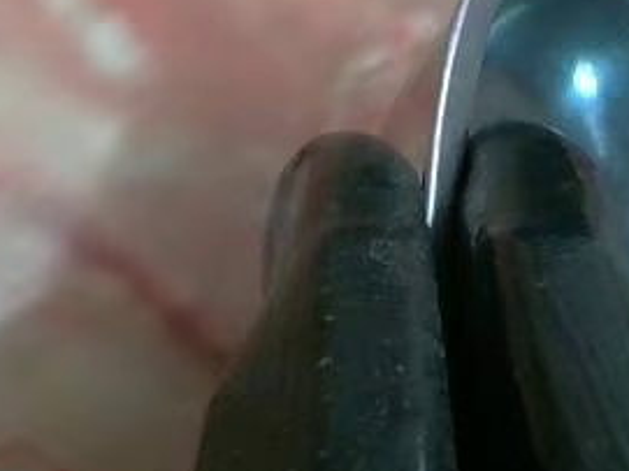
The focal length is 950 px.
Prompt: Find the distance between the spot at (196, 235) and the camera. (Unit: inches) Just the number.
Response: 7.9

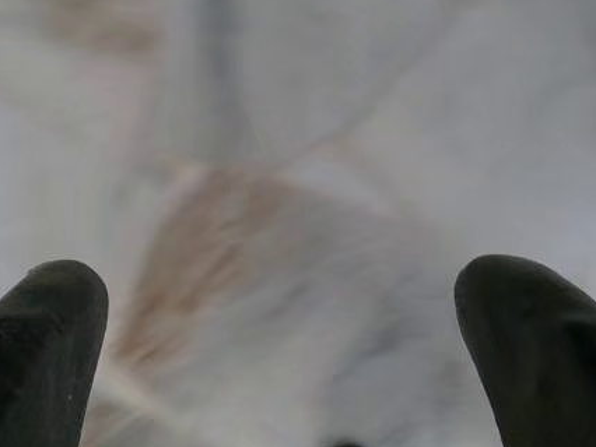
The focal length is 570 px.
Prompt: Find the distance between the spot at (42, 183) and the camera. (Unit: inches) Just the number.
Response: 30.6

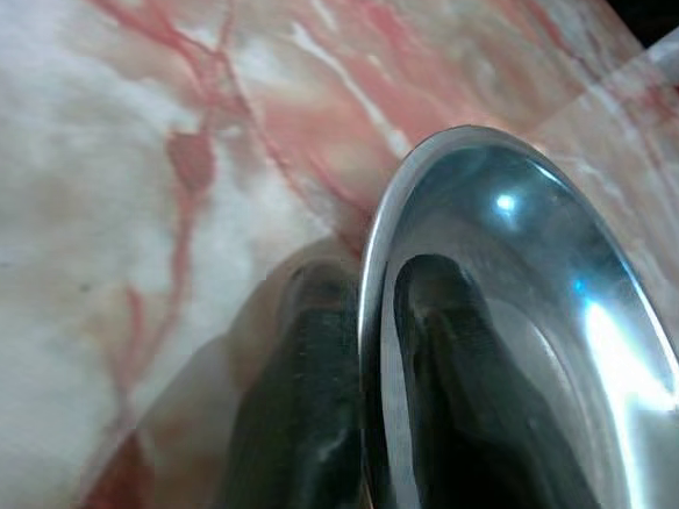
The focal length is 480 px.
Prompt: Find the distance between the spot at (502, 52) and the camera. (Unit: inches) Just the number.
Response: 13.3

